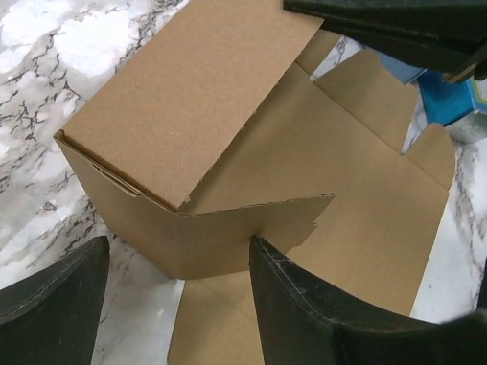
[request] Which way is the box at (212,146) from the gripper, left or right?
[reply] right
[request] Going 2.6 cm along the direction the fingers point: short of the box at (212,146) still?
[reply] no
